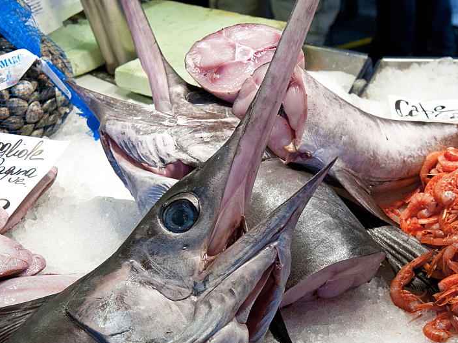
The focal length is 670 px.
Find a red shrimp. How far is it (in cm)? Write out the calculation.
Pixel: (405, 279)
Opposite edges: (399, 307), (429, 250)
Apparent size = √((429 − 399)² + (307 − 250)²) = 64 px
Actual size ≈ 7.8 cm
Distance from the camera = focal length × actual size ÷ apparent size = 670 × 7.8 ÷ 64 = 81.7 cm
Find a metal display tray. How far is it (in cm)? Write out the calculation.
Pixel: (339, 63)
Opposite edges: (303, 52), (371, 72)
Apparent size = √((371 − 303)² + (72 − 52)²) = 71 px
Actual size ≈ 14.0 cm
Distance from the camera = focal length × actual size ÷ apparent size = 670 × 14.0 ÷ 71 = 132.1 cm
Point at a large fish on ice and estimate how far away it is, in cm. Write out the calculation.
Pixel: (332, 128)
Opposite edges: (186, 58), (420, 168)
Apparent size = √((420 − 186)² + (168 − 58)²) = 259 px
Actual size ≈ 32.6 cm
Distance from the camera = focal length × actual size ÷ apparent size = 670 × 32.6 ÷ 259 = 84.3 cm
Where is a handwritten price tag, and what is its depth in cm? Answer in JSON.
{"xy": [452, 109], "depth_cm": 110.0}
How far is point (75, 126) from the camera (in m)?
1.129
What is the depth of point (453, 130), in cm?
93.5
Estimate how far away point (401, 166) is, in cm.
88.2
